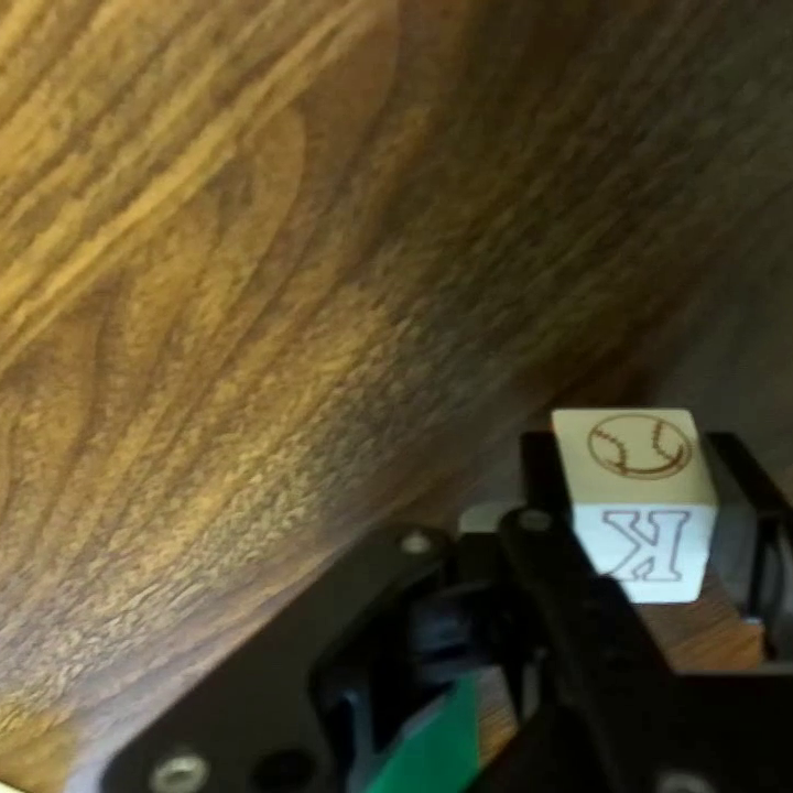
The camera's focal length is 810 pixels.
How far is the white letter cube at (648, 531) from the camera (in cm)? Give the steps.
True span ≈ 4.0 cm
Edges: (624, 409), (663, 603)
Span in pixels = √((663 − 624)² + (603 − 409)²) = 198 px
Distance from the camera = focal length × true span / span in pixels = 810 × 4.0 / 198 = 16.4 cm
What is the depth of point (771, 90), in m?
0.154
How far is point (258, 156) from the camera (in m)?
0.157
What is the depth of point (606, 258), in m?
0.171
